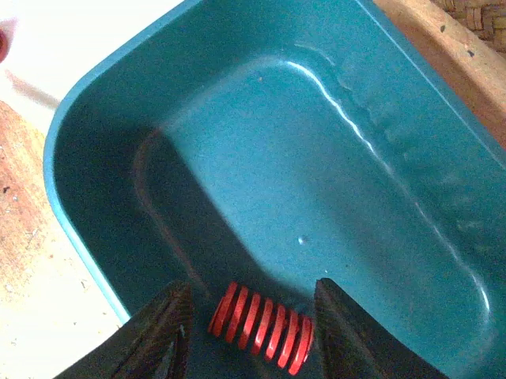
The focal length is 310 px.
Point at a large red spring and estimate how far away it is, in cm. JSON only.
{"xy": [243, 309], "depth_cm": 16.2}
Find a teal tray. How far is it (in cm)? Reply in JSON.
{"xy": [274, 146], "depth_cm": 18.9}
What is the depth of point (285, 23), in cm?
16.4
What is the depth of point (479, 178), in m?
0.130
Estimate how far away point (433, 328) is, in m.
0.174
